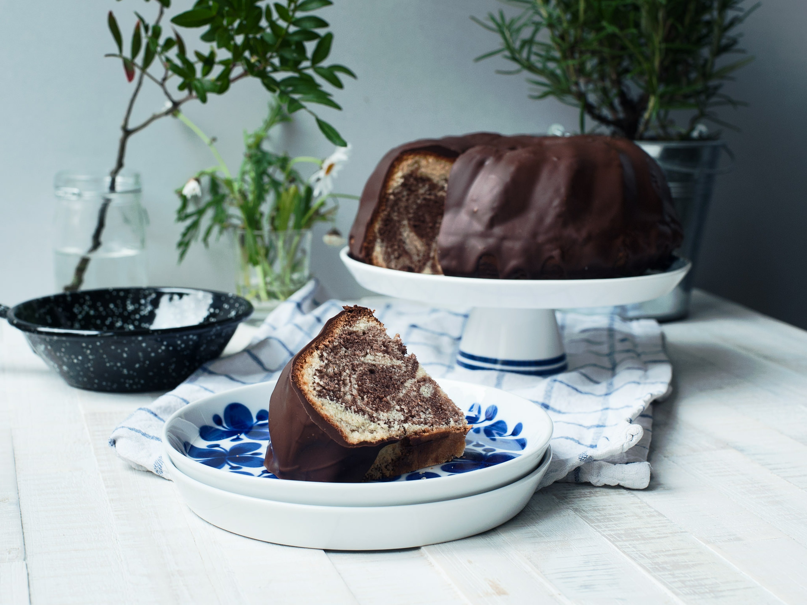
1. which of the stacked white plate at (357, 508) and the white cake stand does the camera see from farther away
The white cake stand.
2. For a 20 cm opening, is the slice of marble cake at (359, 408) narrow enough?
Yes.
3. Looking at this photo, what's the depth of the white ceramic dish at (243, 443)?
Around 65.9 cm.
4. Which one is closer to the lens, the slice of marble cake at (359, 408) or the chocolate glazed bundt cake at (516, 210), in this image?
The slice of marble cake.
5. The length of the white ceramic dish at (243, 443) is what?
Around 20.1 cm.
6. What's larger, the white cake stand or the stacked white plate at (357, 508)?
The white cake stand.
